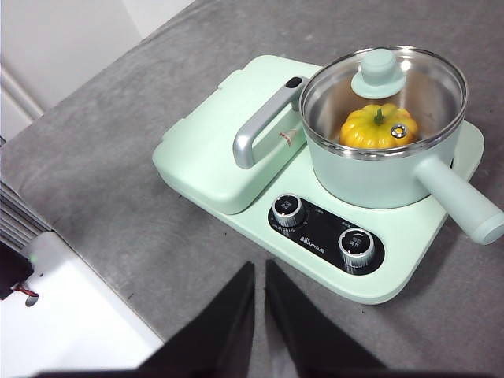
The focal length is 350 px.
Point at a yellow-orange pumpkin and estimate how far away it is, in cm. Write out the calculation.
Position in the image: (377, 128)
Endpoints: (341, 126), (417, 126)
Size in pixels = 417 − 341 = 76 px
Physical size ≈ 7.8 cm
Distance from the camera = focal length × physical size / size in pixels = 350 × 7.8 / 76 = 35.9 cm
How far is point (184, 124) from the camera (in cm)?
50.0
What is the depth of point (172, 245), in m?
0.489
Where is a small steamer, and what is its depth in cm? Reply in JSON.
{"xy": [378, 174], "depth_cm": 33.4}
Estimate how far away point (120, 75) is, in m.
0.820
